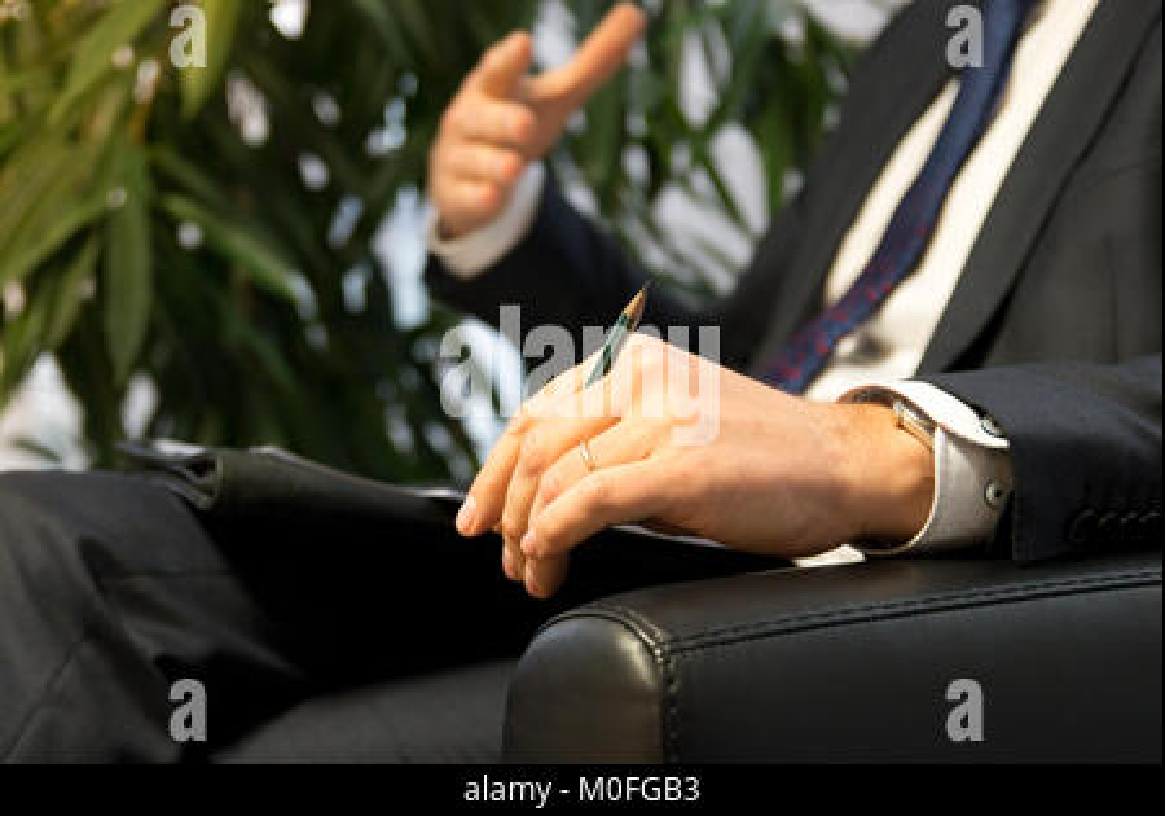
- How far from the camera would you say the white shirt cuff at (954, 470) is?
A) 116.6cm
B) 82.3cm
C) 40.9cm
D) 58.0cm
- B) 82.3cm
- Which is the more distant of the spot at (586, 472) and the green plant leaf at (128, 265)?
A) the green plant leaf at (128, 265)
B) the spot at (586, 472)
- A) the green plant leaf at (128, 265)
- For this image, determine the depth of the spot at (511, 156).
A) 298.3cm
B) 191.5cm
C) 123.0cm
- C) 123.0cm
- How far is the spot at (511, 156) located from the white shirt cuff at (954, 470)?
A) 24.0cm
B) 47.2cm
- B) 47.2cm
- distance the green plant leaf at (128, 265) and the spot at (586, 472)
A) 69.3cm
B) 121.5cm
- A) 69.3cm
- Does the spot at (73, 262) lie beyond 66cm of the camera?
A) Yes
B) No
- A) Yes
